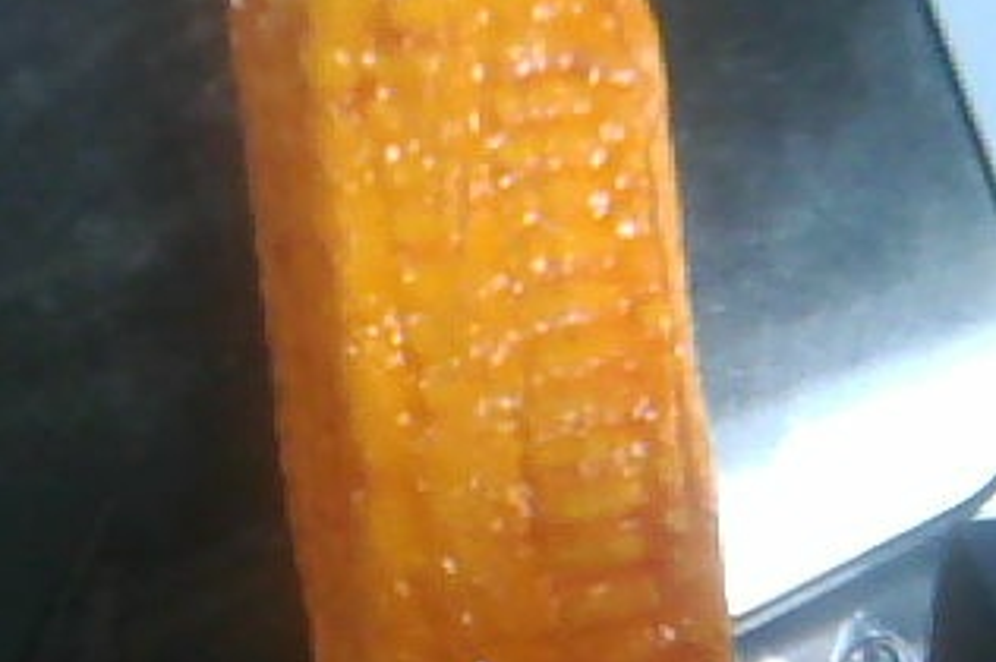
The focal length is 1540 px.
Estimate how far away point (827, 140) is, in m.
0.178
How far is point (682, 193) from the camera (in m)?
0.173
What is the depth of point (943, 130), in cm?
18.1
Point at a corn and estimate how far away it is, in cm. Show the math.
Pixel: (445, 45)
Opposite edges: (266, 304), (682, 253)
Span in pixels = sqrt((682 - 266)^2 + (304 - 253)^2) = 419 px
Real span: about 3.6 cm
Distance = focal length * real span / span in pixels = 1540 * 3.6 / 419 = 13.2 cm
